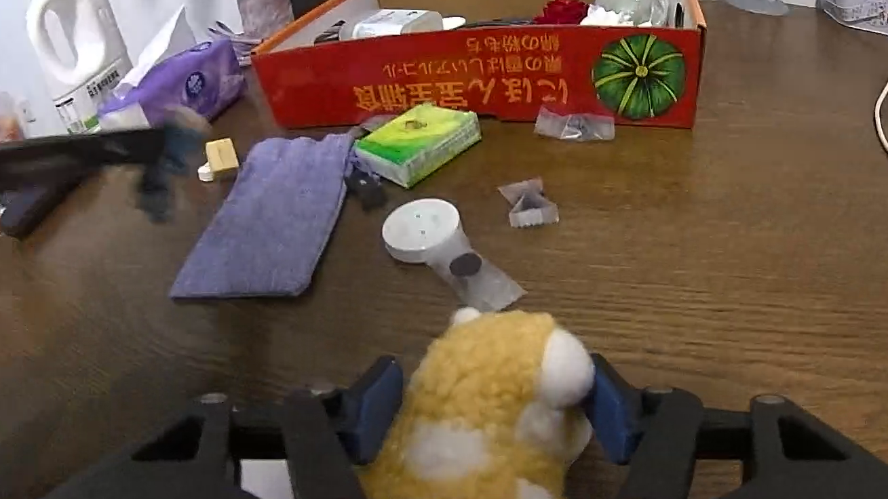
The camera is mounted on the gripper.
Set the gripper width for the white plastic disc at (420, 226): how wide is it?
1.6 in
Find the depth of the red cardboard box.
10.8 in
